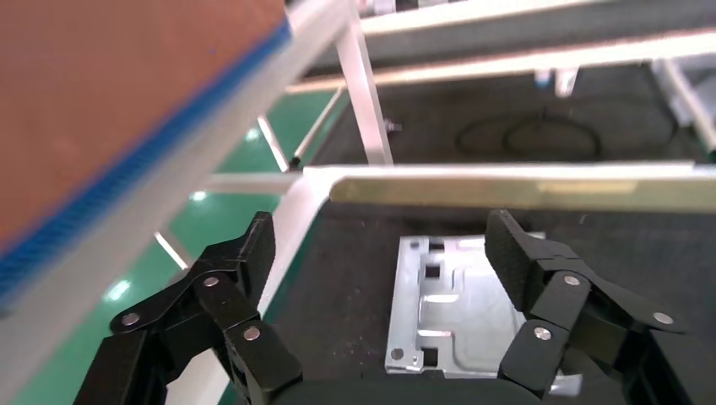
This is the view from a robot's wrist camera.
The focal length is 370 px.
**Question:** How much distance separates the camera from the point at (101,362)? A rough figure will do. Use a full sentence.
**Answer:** In camera coordinates, the point at (101,362) has a depth of 0.08 m.

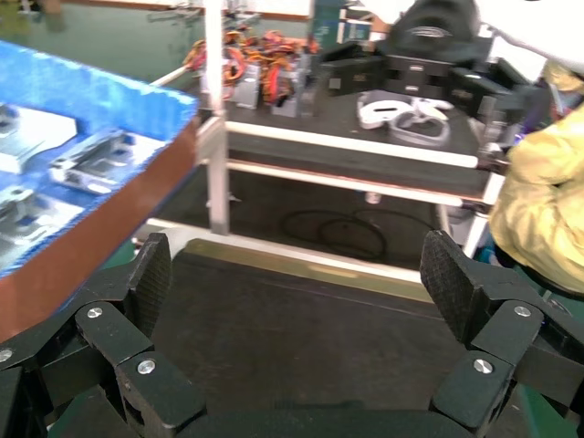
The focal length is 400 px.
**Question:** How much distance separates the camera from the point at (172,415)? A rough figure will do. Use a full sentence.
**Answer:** In camera coordinates, the point at (172,415) has a depth of 0.07 m.

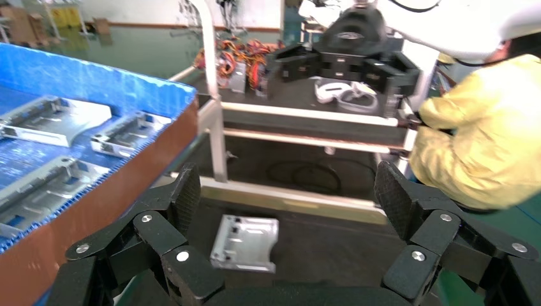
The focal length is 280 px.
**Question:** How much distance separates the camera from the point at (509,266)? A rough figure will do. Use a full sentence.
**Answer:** In camera coordinates, the point at (509,266) has a depth of 0.08 m.

